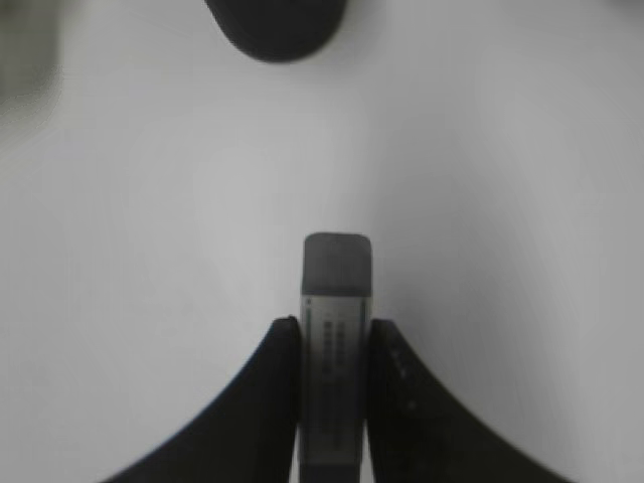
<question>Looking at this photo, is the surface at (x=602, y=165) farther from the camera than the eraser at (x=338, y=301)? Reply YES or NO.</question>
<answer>YES</answer>
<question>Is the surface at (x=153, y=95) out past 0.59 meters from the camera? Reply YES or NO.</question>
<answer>NO</answer>
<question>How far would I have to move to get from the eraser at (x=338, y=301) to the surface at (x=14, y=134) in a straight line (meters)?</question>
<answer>0.264</answer>
